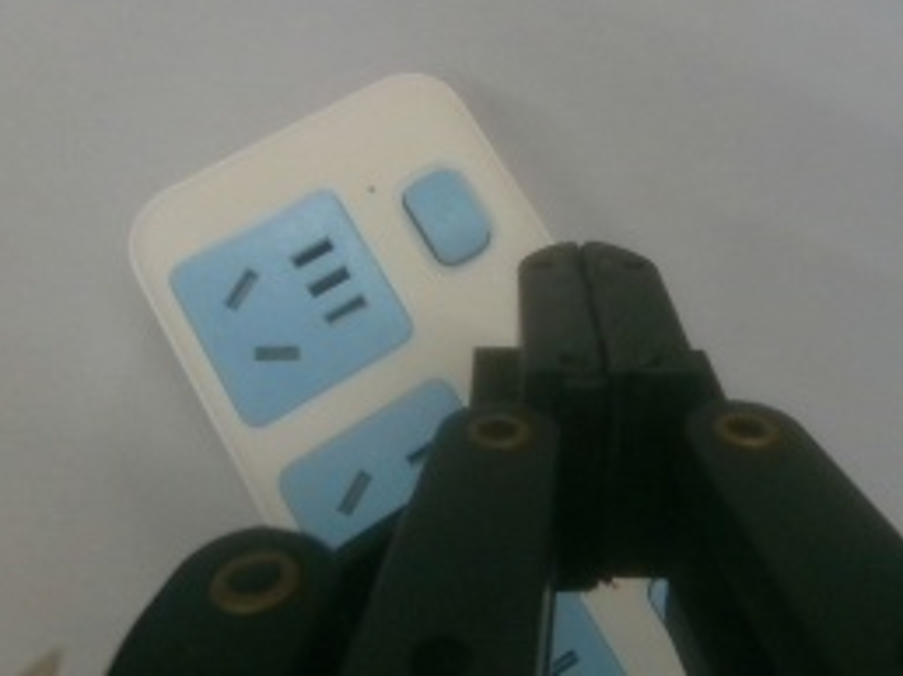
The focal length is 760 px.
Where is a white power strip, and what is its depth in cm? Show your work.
Pixel: (330, 250)
Opposite edges: (202, 394), (536, 217)
Apparent size = sqrt((536 - 202)^2 + (394 - 217)^2) = 378 px
Actual size ≈ 6.8 cm
Depth = focal length * actual size / apparent size = 760 * 6.8 / 378 = 13.7 cm
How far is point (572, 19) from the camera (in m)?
0.19
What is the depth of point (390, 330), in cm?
13.8
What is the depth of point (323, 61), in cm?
18.1
